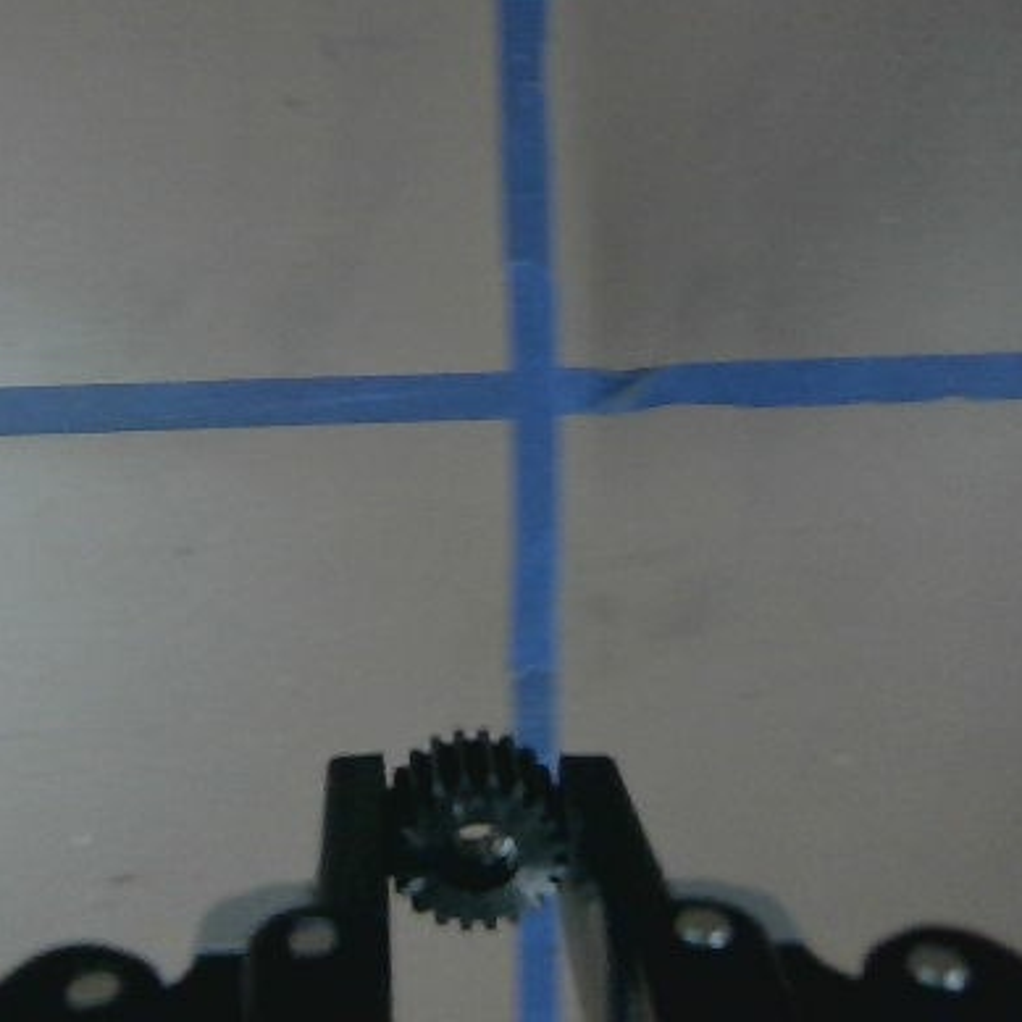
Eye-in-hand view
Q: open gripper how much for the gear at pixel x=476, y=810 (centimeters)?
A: It's about 1.8 cm across.
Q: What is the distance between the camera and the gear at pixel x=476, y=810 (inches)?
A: Roughly 5.5 in.
